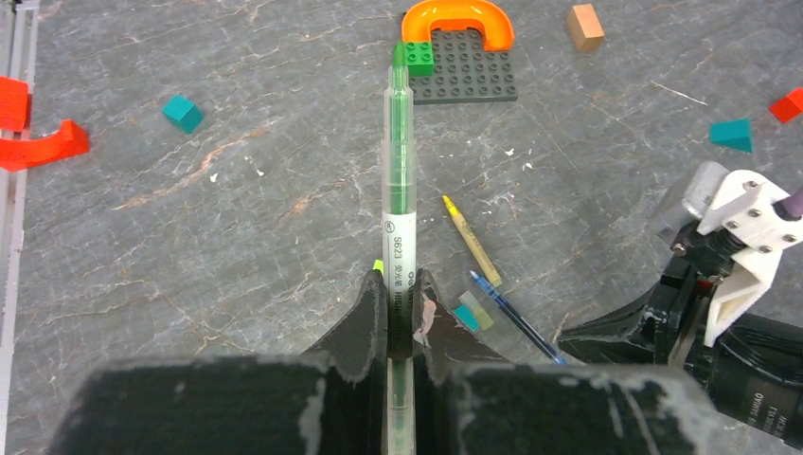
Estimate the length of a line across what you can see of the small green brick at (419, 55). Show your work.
Physical size ≈ 3.6 cm
Endpoints: (419, 43), (421, 76)
Apparent size = sqrt((421 - 419)^2 + (76 - 43)^2) = 33 px
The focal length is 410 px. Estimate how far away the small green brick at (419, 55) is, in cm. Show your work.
Depth = focal length * physical size / apparent size = 410 * 3.6 / 33 = 44.7 cm
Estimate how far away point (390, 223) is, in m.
0.117
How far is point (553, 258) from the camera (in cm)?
41.0
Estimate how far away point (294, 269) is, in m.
0.395
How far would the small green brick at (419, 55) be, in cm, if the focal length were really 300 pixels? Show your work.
Depth = focal length * physical size / apparent size = 300 * 3.6 / 33 = 32.7 cm
